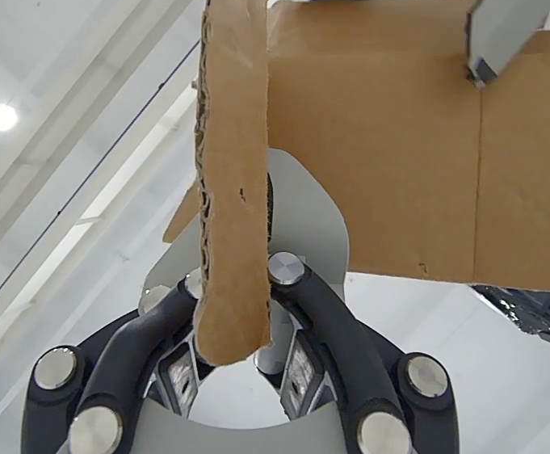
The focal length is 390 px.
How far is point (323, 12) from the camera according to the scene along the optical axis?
174 mm

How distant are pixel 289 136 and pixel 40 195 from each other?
462.9 cm

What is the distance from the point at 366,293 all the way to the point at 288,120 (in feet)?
13.500

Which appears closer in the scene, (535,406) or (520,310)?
(520,310)

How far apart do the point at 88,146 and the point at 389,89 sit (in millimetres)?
4255

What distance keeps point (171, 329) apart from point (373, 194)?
0.332ft

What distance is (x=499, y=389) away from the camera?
4284mm

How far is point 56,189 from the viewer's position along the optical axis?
3.979 m

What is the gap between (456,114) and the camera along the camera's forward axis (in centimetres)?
14.5

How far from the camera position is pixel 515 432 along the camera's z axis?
439.6cm

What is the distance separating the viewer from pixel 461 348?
4.219 m

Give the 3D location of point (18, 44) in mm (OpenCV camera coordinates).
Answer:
(-2540, -1756, 3411)

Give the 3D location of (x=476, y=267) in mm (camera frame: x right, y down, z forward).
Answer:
(75, 16, 153)

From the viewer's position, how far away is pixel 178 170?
4.003m

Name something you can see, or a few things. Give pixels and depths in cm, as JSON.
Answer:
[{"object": "panel", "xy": [408, 143], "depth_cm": 15.1}]

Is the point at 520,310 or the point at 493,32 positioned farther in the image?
the point at 520,310

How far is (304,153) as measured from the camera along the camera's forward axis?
0.532 feet

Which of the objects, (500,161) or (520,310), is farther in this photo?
(520,310)
